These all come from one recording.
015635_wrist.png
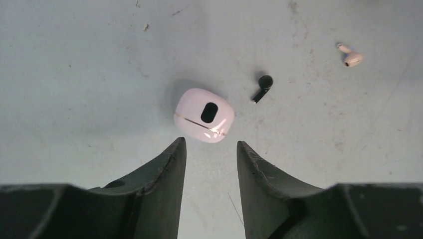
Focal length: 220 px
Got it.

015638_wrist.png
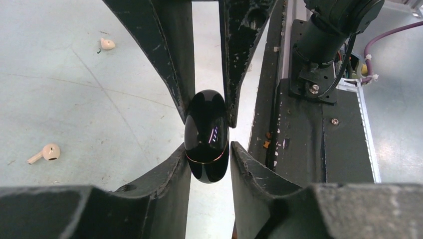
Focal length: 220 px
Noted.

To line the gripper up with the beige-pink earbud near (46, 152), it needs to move 172 millimeters to the left.
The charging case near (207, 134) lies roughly 39 millimeters from the fingertips.
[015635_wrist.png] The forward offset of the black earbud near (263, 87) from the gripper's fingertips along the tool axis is 82 millimeters.
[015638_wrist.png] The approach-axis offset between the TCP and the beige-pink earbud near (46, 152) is 35 millimeters.
